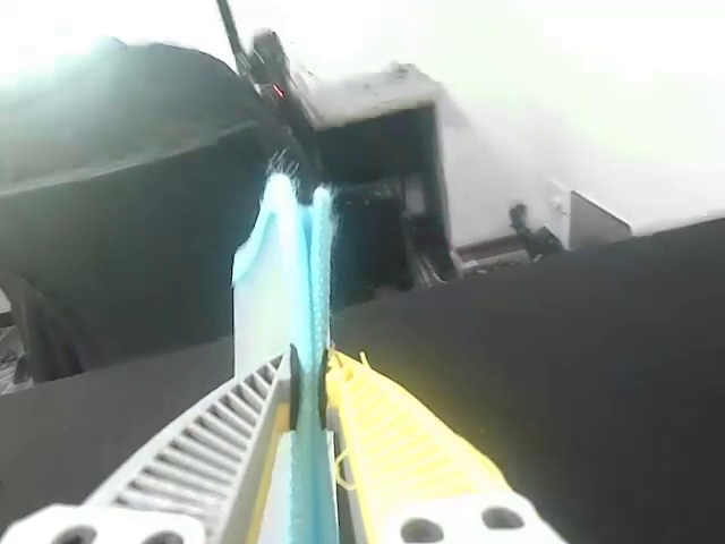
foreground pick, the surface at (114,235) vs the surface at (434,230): The surface at (114,235).
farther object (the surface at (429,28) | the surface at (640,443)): The surface at (429,28).
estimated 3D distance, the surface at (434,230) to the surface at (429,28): 2.1 ft.
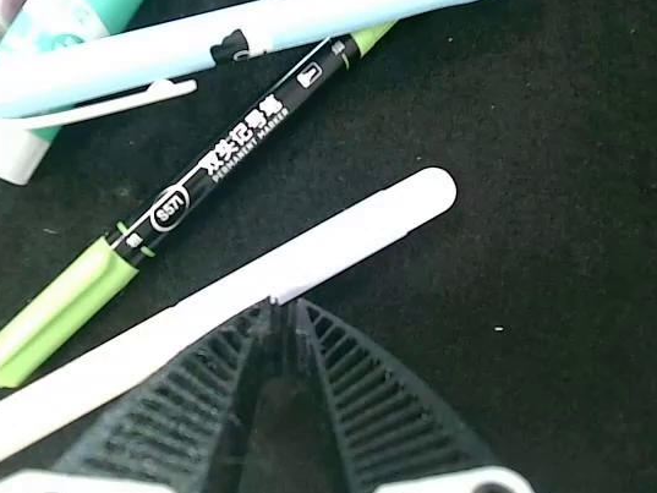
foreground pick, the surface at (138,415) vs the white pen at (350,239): The surface at (138,415).
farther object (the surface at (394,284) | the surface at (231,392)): The surface at (394,284).
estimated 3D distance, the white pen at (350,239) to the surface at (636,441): 0.3 ft.
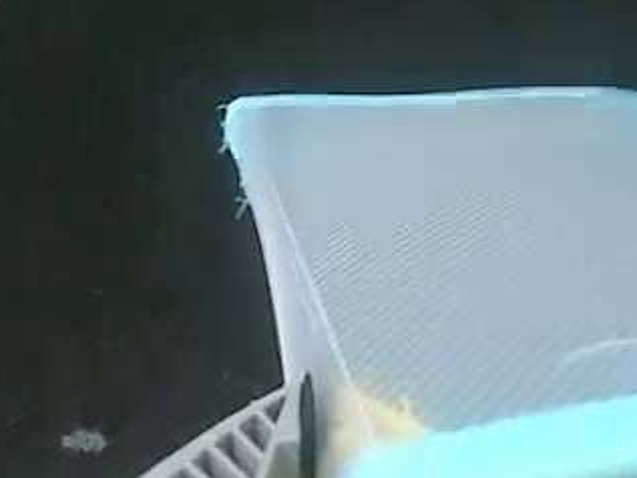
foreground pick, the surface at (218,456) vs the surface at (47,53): The surface at (218,456).
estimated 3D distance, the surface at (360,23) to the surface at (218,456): 0.8 ft.
